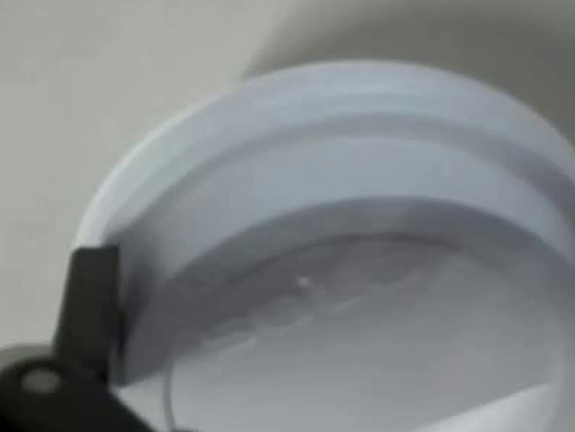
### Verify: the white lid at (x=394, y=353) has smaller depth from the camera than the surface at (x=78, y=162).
yes

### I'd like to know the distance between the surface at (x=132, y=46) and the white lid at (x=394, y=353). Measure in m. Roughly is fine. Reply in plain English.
The estimated distance from the white lid at (x=394, y=353) to the surface at (x=132, y=46) is 0.07 m.

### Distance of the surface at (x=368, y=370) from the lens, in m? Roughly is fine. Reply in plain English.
From the viewpoint of this photo, the surface at (x=368, y=370) is 0.16 m away.

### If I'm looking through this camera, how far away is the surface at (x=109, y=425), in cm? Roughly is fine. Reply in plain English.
The surface at (x=109, y=425) lies at roughly 11 cm from the camera.

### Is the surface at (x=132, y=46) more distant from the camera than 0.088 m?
yes

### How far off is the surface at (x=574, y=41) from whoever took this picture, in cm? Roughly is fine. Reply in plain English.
Along the camera's viewing axis, the surface at (x=574, y=41) is 19 cm out.

